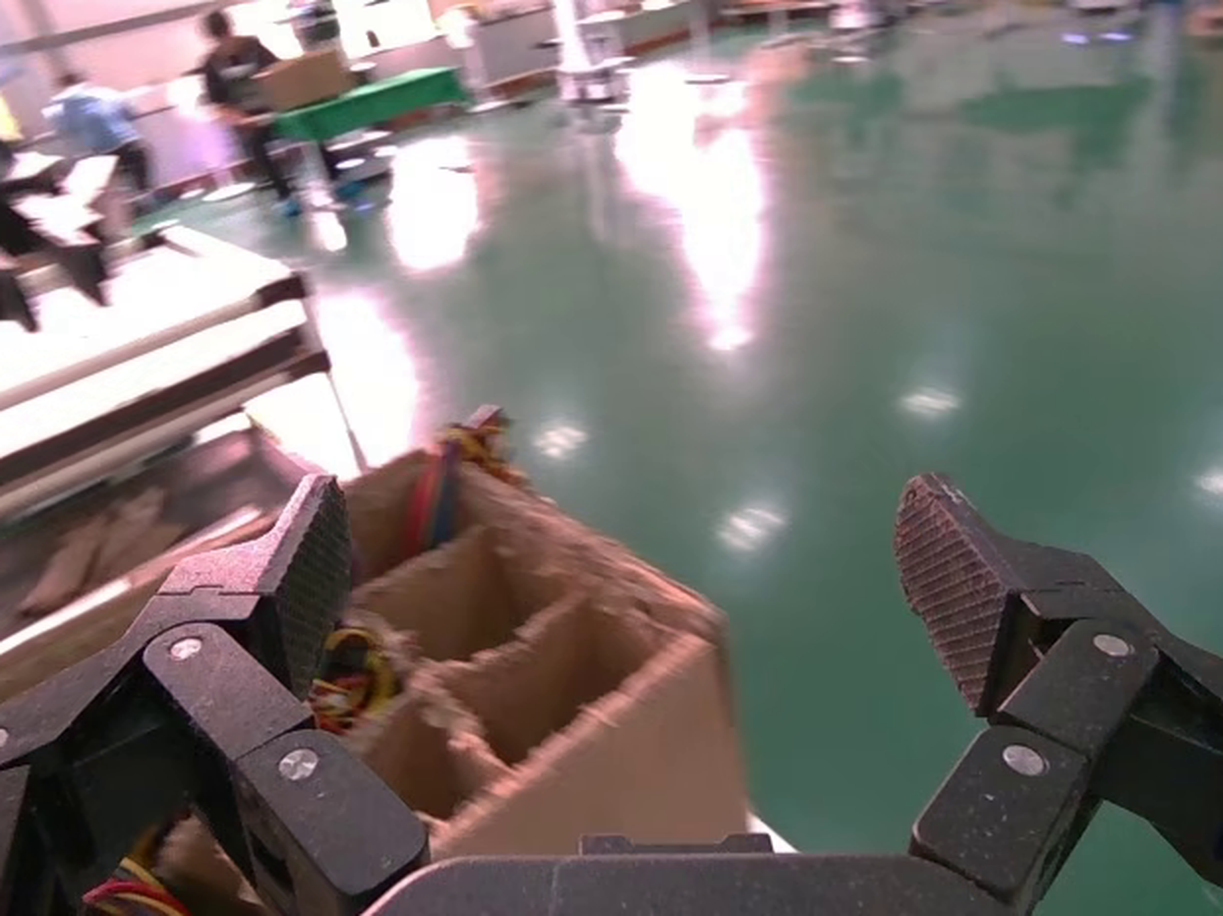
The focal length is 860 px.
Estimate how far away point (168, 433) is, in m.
1.13
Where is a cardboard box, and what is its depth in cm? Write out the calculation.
Position in the image: (309, 79)
Edge pixels: (263, 93), (345, 67)
Apparent size = sqrt((345 - 263)^2 + (93 - 67)^2) = 86 px
Real size: about 56.2 cm
Distance = focal length * real size / apparent size = 860 * 56.2 / 86 = 562.0 cm
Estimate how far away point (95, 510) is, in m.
1.66
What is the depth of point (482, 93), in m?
6.38
